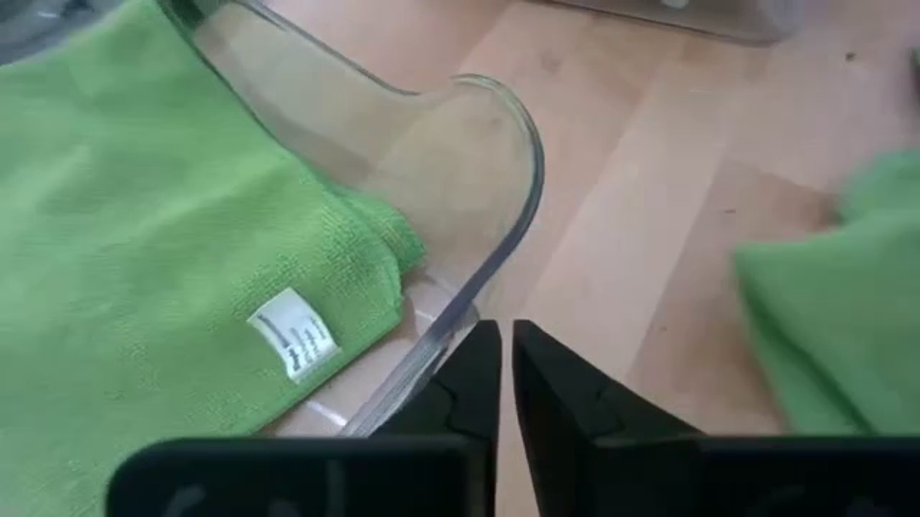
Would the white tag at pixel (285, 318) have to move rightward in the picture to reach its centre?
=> Yes.
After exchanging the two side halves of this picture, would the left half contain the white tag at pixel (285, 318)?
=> No.
